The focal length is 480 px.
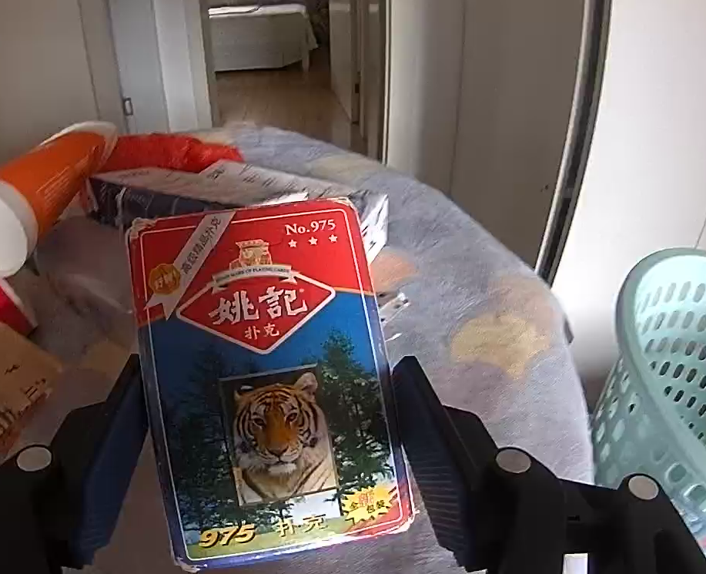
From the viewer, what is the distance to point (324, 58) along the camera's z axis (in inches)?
145.89

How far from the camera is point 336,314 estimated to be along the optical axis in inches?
4.43

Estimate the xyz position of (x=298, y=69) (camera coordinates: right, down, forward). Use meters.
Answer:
(-0.411, -1.781, 3.605)

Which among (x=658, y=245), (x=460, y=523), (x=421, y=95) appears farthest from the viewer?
(x=421, y=95)

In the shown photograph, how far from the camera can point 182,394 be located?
0.099 meters

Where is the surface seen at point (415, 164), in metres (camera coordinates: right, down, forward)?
(0.174, -0.326, 1.250)

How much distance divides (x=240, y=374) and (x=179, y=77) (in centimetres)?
247.1

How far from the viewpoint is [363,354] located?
0.112 metres

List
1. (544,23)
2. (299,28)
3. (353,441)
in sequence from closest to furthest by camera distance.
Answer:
1. (353,441)
2. (544,23)
3. (299,28)

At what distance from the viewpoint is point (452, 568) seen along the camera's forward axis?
0.502 ft

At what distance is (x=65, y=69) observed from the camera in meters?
0.887

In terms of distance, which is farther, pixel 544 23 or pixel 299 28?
pixel 299 28

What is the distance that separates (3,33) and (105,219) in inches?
30.56

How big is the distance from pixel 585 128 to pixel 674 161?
0.200 meters

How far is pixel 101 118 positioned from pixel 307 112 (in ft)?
6.086

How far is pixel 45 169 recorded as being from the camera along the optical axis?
21.0 cm

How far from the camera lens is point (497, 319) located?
0.835ft

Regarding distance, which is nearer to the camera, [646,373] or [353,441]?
[353,441]

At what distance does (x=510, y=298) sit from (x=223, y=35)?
3.754 m

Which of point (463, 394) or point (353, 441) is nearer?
point (353, 441)

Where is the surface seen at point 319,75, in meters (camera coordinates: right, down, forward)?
(-0.232, -1.668, 3.492)

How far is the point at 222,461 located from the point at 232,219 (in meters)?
0.057

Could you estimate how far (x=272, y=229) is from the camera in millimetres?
114
